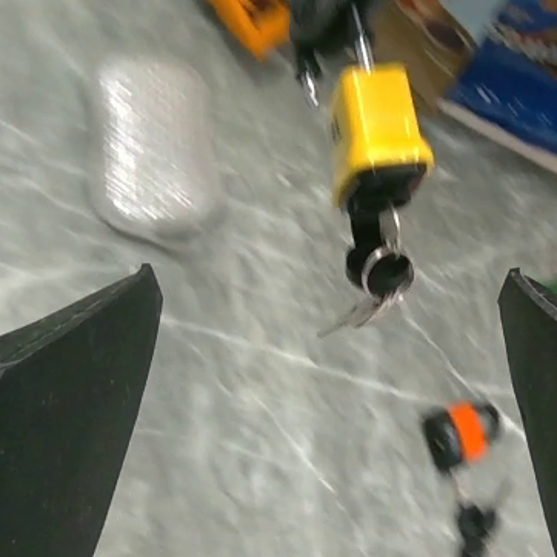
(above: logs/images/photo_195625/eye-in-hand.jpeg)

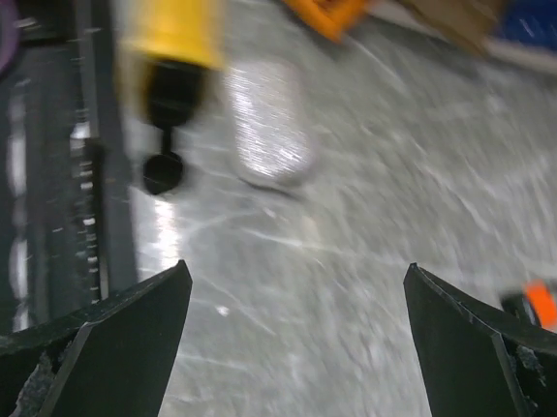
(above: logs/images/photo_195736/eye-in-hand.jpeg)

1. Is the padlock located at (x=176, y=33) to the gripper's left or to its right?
left
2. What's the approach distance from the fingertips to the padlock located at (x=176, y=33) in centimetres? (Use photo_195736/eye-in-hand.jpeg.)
4.2
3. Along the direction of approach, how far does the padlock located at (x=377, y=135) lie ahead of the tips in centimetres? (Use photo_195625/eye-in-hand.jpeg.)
5.8
